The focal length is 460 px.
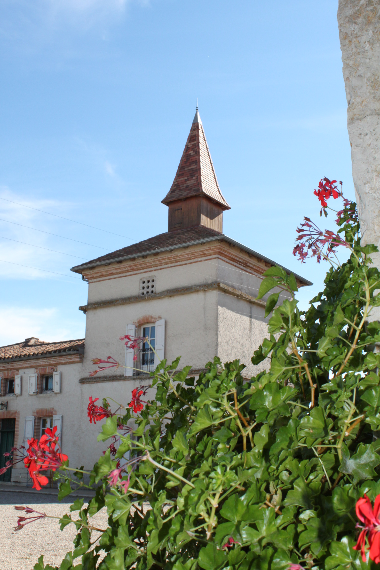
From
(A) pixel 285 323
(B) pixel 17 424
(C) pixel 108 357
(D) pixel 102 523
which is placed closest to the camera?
(A) pixel 285 323

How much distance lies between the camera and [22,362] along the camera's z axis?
1845 centimetres

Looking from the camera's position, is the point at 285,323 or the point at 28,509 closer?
the point at 285,323

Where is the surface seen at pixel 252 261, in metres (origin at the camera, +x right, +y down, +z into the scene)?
(2.18, -0.83, 16.08)

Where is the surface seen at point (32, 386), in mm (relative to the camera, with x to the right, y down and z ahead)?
(-6058, 3891, 17812)

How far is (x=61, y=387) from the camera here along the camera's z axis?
668 inches

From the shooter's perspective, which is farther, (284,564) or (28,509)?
(28,509)

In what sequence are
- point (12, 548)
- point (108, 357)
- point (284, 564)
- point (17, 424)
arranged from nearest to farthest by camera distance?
point (284, 564) → point (108, 357) → point (12, 548) → point (17, 424)

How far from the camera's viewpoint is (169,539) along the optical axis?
1.21 m

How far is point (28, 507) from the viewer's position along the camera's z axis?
1.57 metres

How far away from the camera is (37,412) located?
56.8 ft

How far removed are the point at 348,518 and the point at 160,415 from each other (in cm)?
83

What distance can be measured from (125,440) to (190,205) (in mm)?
18090

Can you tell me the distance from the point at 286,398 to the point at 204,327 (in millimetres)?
12820

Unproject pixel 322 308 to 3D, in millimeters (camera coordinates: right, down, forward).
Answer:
(440, 78, 1535)

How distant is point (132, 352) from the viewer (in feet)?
50.9

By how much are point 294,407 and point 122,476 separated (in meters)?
0.59

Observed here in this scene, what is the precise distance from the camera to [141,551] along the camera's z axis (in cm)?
128

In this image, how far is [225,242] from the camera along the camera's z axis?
14.8m

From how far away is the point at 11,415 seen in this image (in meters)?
18.2

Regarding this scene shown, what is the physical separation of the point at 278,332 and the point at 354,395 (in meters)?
0.25

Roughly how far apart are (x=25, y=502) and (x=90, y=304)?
22.5 ft

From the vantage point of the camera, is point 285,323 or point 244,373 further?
point 244,373
